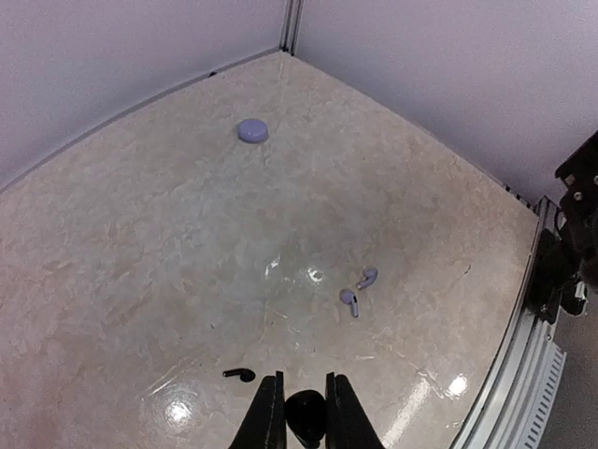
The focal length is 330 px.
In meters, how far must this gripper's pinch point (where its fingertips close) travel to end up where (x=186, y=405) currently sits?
0.258

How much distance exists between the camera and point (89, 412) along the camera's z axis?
0.255 meters

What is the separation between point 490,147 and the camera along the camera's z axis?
61.3 centimetres

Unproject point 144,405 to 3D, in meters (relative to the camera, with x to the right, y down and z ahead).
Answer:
(-0.158, 0.183, 0.275)

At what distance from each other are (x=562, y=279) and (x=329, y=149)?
45.0cm

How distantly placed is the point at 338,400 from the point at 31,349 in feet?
1.281

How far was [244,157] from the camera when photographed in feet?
1.626

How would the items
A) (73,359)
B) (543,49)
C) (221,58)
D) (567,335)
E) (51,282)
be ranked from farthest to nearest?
1. (221,58)
2. (543,49)
3. (567,335)
4. (51,282)
5. (73,359)

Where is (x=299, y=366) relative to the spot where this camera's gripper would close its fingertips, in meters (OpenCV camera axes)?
(-0.002, 0.099, 0.235)

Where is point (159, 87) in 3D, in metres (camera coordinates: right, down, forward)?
(-0.284, -0.277, 0.585)

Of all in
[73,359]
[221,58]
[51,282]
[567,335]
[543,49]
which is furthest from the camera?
[221,58]

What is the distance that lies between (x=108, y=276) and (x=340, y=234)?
0.302m

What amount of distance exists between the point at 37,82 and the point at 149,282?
0.373 metres

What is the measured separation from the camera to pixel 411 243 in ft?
1.472

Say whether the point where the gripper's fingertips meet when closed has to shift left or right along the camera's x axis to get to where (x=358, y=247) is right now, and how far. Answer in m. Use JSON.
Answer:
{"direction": "right", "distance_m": 0.075}

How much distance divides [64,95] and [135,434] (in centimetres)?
51.2

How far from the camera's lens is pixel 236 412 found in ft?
0.949

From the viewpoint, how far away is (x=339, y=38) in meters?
0.701

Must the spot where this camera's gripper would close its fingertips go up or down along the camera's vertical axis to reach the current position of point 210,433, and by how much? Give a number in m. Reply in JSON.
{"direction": "down", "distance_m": 0.154}

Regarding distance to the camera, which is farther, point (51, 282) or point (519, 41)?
point (519, 41)

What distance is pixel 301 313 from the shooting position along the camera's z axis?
14.37 inches

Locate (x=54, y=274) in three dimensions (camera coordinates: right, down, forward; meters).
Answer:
(-0.311, 0.063, 0.335)

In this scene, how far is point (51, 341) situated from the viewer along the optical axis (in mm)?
287

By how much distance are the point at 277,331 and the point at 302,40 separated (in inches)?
28.76

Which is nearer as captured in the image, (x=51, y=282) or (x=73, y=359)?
(x=73, y=359)

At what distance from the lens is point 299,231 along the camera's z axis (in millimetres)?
431
